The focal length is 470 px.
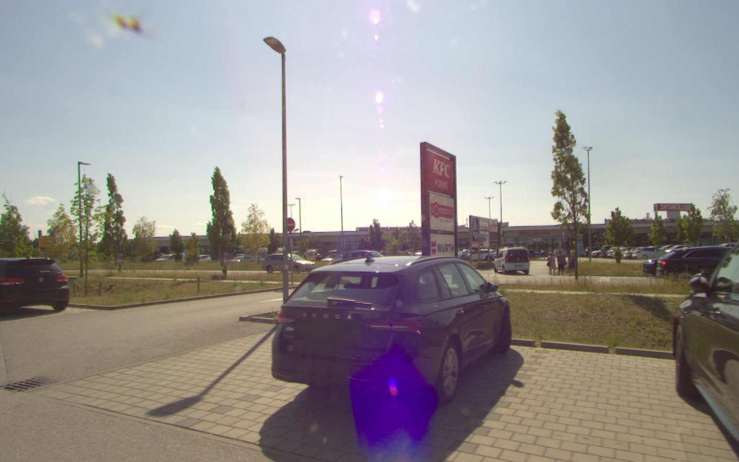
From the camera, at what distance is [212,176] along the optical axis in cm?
3013

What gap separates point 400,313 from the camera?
4.12m

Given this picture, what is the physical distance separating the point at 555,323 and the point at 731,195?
96.1 ft

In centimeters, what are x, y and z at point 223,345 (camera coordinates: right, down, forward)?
(-247, 186, 797)

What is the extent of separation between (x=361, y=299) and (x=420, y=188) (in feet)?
31.3

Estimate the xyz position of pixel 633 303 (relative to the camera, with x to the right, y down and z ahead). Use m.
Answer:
(7.74, 2.04, 13.44)

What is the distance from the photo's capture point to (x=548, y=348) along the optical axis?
7434 mm

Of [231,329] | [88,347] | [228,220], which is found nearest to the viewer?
[88,347]

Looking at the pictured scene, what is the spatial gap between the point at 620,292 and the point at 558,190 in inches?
179

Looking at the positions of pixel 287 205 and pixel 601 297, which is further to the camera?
pixel 601 297

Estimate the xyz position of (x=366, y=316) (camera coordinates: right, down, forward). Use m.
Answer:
(-0.03, 0.73, 4.12)

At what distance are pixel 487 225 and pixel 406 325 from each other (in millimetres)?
43639

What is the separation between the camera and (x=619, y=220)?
41.6 meters

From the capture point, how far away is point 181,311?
12515 millimetres

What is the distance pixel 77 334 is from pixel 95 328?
25.0 inches

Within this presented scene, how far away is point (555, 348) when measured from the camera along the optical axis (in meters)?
7.38

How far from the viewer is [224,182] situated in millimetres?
30523

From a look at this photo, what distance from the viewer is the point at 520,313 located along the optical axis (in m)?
12.9

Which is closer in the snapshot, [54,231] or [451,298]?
[451,298]

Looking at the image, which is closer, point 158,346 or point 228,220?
point 158,346

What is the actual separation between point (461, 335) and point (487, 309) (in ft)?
3.70

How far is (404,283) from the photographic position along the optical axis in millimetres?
4410

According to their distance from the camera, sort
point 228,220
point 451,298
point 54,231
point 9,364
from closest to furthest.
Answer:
1. point 451,298
2. point 9,364
3. point 228,220
4. point 54,231
